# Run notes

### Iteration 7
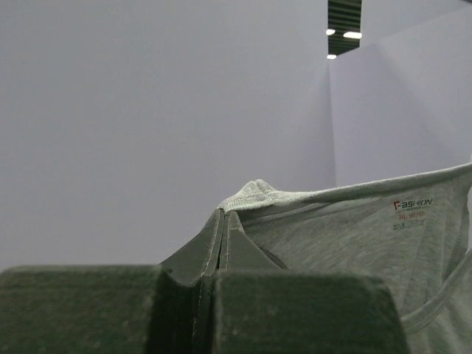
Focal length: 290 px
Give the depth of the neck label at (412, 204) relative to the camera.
8.8 in

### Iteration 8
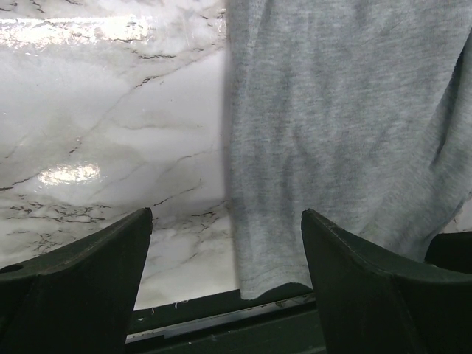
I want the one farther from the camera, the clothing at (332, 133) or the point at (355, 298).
the clothing at (332, 133)
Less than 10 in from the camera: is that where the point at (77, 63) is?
yes

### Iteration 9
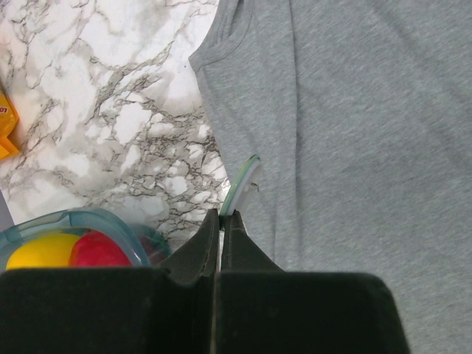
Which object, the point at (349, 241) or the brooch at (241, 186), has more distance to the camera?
the point at (349, 241)
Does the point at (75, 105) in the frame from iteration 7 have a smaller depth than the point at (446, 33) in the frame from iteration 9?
no
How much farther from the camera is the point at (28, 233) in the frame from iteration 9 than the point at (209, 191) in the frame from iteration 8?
5.2 in

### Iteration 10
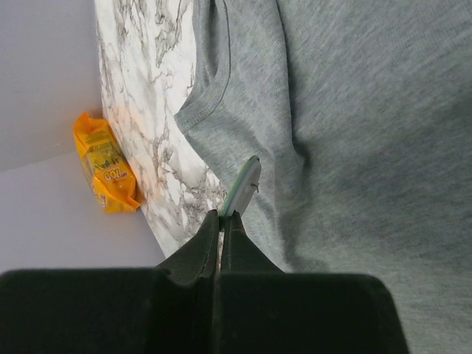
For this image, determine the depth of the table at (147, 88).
12.8 in
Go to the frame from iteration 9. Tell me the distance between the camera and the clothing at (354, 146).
10.4 in

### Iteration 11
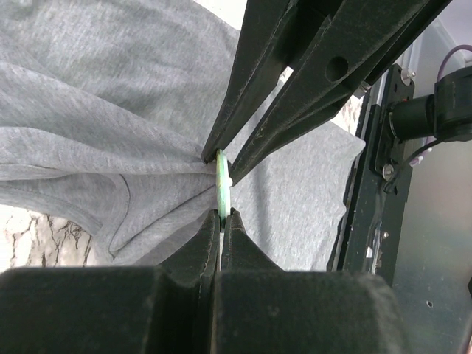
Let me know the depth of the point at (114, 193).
9.2 in
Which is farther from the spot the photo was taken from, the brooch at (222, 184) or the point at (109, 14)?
the point at (109, 14)
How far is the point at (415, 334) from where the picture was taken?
19.3 in
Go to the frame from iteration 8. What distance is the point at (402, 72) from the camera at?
7.2 in

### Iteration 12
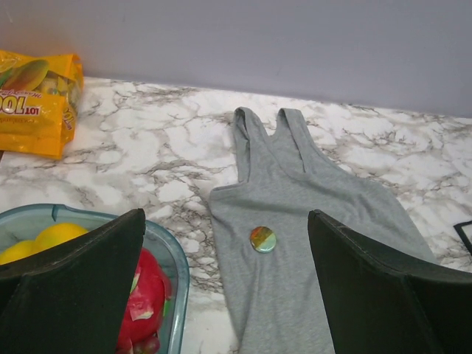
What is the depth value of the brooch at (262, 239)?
18.8 in
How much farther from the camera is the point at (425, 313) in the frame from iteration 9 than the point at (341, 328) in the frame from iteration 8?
6.3 in
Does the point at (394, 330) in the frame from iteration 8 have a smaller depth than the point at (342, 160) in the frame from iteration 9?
yes
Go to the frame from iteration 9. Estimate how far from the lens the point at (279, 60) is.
10.9 in
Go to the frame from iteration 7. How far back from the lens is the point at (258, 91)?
31.1 in
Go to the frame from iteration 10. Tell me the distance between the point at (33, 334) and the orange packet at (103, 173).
21.5 in
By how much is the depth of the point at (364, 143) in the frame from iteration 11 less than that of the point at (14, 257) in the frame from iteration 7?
7.2 in
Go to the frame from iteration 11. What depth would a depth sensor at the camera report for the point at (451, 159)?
23.4 in
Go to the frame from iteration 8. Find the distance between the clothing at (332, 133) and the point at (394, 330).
5.5 in
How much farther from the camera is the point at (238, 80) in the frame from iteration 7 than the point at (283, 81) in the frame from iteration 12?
4.7 in
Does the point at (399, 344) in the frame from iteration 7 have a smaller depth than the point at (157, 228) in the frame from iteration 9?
yes
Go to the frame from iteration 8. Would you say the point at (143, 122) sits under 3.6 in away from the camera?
no
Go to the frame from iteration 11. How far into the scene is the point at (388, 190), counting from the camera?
17.7 in
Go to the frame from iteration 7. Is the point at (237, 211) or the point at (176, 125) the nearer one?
the point at (237, 211)
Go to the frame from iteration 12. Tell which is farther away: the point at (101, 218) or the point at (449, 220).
the point at (449, 220)
